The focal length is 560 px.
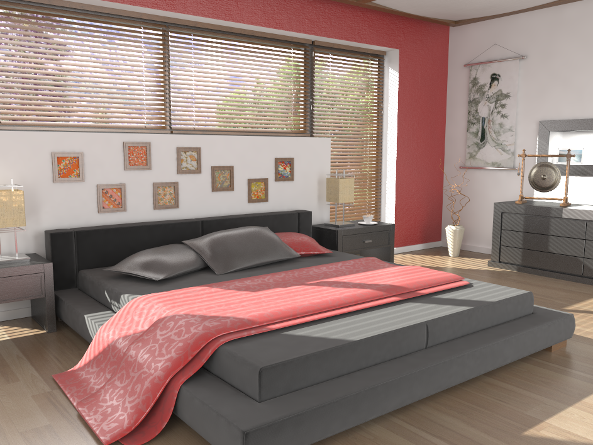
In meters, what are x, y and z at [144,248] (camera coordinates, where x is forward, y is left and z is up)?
(3.90, 1.07, -0.19)

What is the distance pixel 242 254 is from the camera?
3639 millimetres

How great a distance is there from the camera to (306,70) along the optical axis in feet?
17.1

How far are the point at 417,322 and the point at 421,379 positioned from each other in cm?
30

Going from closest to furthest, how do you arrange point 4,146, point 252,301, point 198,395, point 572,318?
point 198,395 < point 252,301 < point 572,318 < point 4,146

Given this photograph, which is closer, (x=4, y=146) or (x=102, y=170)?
(x=4, y=146)

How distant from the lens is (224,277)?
3.42 m

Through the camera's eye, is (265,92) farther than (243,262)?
Yes

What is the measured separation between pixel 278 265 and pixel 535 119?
3.21 meters

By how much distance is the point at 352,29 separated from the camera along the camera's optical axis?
17.3 ft

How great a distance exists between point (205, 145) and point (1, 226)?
1621 millimetres

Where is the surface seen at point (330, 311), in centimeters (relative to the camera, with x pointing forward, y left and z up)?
(263, -16, -42)

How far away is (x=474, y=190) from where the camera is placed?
6.04 m

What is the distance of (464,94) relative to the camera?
6.05 meters

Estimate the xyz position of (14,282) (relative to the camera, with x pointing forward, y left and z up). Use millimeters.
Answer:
(3165, 1610, -342)

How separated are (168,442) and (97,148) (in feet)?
7.77

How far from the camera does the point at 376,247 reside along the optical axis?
16.4 ft

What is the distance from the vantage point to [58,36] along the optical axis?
12.6ft

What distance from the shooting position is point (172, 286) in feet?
10.5

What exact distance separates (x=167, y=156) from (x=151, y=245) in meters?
0.69

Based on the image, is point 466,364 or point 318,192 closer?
point 466,364

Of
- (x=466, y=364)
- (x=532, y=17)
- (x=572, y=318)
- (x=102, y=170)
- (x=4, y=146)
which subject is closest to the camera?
(x=466, y=364)

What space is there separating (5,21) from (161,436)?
2954 mm
